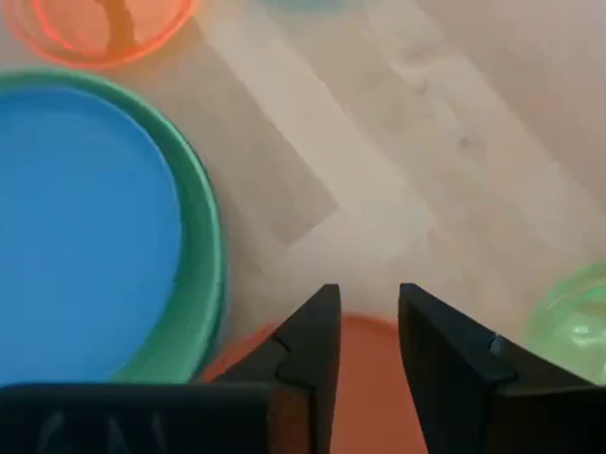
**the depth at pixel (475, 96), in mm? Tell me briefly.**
Along the camera's viewing axis, pixel (475, 96) is 287mm out.

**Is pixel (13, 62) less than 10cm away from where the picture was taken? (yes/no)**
No.

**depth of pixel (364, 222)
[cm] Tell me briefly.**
Looking through the camera, pixel (364, 222) is about 28.0cm away.

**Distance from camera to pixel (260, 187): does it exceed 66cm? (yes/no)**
No.

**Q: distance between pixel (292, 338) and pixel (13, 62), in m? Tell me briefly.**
Measured point to point, pixel (292, 338) and pixel (13, 62) are 0.367m apart.

